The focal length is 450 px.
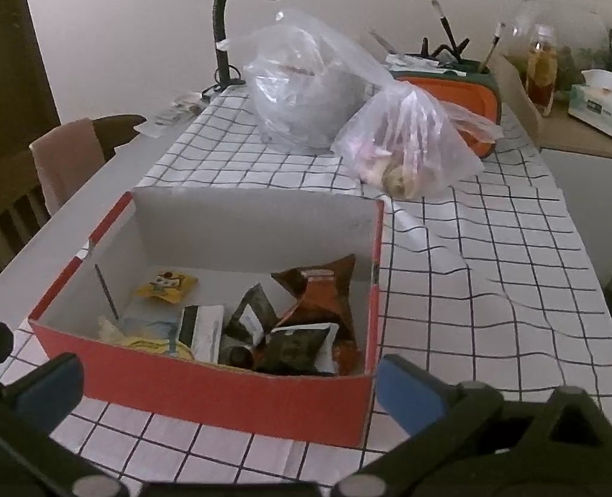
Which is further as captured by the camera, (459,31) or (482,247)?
(459,31)

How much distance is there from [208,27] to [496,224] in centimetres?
84.4

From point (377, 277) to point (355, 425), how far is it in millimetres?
117

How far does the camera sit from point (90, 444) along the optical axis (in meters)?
0.342

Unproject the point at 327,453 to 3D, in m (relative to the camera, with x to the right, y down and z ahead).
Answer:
(0.022, 0.168, 0.345)

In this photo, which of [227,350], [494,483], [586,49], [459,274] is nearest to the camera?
[494,483]

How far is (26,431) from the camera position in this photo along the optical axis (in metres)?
0.061

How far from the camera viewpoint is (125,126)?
90.4 centimetres

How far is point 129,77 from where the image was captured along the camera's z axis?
3.706ft

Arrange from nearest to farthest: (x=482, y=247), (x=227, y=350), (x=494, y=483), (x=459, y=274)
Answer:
(x=494, y=483), (x=227, y=350), (x=459, y=274), (x=482, y=247)

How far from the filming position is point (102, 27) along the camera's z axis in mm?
1041

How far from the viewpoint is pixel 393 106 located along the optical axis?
59.3cm

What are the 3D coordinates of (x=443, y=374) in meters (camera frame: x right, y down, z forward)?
(0.133, 0.117, 0.402)

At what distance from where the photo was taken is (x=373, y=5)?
93.7 cm

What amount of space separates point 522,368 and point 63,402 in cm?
41.2

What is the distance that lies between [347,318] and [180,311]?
0.606 feet

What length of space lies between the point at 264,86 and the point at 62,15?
0.789 metres

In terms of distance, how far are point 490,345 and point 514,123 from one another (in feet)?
1.871

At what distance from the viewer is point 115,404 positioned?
379 mm

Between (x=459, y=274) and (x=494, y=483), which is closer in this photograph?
(x=494, y=483)

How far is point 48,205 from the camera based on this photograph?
0.870 metres

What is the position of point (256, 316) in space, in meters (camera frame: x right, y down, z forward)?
(-0.046, 0.064, 0.416)

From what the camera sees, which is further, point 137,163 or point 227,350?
point 137,163
